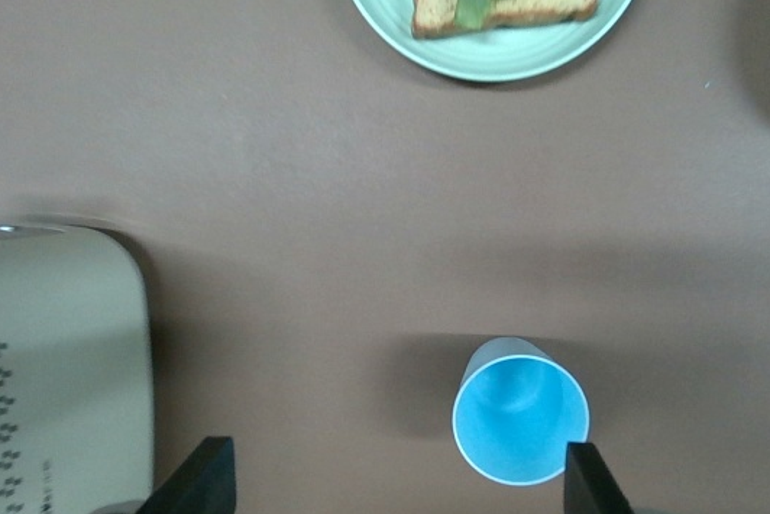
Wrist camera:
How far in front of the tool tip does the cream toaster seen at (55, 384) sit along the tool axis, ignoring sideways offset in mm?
125

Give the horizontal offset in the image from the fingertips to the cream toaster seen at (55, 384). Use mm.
left: 189

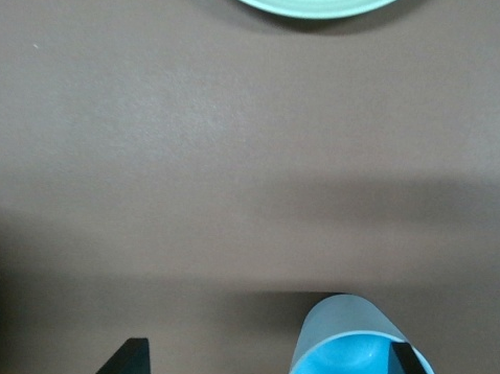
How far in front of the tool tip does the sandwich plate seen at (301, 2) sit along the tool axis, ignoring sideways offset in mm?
92

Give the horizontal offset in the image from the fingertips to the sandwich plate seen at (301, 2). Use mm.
right: 14

